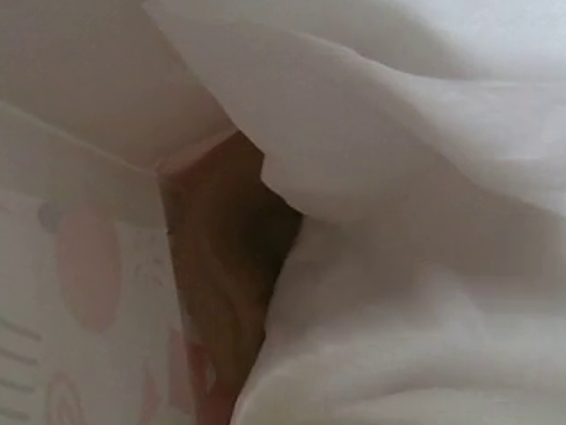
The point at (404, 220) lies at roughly 10.9 centimetres from the camera.
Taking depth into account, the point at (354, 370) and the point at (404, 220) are 3.2 centimetres apart.
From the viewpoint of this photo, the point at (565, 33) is 9.8 centimetres away.
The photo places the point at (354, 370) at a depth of 8.5 centimetres.
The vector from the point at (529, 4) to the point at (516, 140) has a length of 2.0 centimetres.
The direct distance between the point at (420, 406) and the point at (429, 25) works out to 5.3 centimetres.
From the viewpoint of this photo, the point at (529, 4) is 9.9 centimetres away.
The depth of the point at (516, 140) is 9.6 centimetres.
